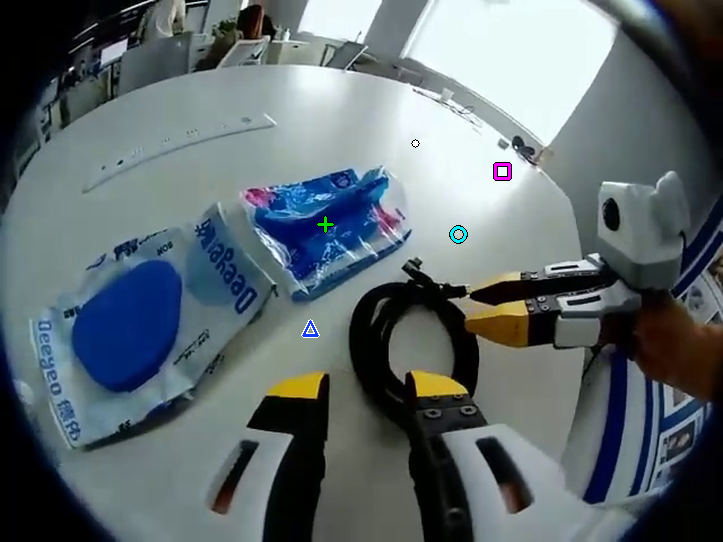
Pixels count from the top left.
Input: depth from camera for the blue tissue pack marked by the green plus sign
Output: It's roughly 180 millimetres from the lens.
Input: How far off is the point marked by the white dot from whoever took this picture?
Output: Roughly 400 millimetres from the viewpoint.
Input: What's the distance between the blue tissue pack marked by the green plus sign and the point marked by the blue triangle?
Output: About 80 millimetres.
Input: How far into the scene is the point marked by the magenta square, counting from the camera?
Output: Estimated at 552 millimetres.
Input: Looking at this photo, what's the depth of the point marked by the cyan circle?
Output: I'd estimate 267 millimetres.
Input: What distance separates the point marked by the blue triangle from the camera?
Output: The depth is 148 millimetres.
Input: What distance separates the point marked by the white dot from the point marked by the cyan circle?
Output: 237 millimetres
